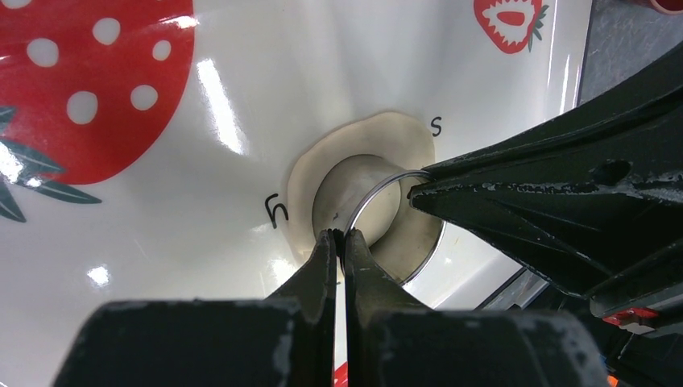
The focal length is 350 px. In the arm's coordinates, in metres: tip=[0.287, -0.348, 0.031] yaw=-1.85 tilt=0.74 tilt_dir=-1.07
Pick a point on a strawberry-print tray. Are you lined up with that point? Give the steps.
Strawberry-print tray: pixel (171, 97)
Going straight down, the gripper lands at: (324, 224)
Offset right in the picture ≈ -0.053 m
Offset up in the picture ≈ 0.060 m
Picture right, in the arm's axes = (cos(yaw), sin(yaw)) = (cos(-1.85), sin(-1.85)) = (-0.276, -0.961)
Picture up, in the arm's axes = (-sin(yaw), cos(yaw)) = (0.961, -0.276)
Move = offset right * picture right + offset up * picture up = -0.053 * (-0.276, -0.961) + 0.060 * (0.961, -0.276) = (0.072, 0.034) m
New position = tip + move = (0.287, -0.348) + (0.072, 0.034) = (0.359, -0.314) m
Length of the move = sqrt(0.072^2 + 0.034^2) = 0.080 m
Lined up (within 0.02 m)? 0.080 >= 0.02, so no
